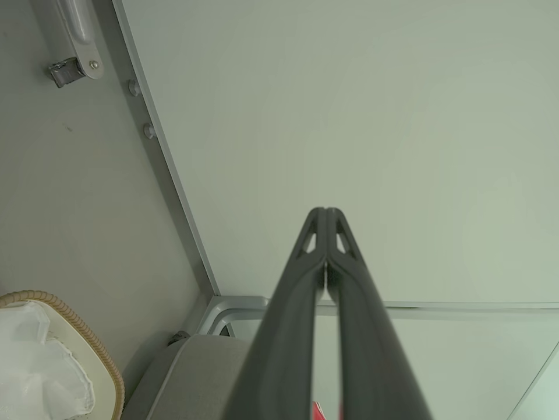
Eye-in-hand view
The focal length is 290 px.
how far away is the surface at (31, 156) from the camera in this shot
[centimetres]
Approximately 46.3 cm.
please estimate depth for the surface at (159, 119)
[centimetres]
Approximately 63.3 cm.
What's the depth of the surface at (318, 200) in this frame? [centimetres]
Approximately 66.7 cm.
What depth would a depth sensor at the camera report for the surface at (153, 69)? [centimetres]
Approximately 57.1 cm.
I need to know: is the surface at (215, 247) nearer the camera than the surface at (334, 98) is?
No.
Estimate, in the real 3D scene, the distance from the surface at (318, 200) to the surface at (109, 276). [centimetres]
Approximately 45.7 cm.
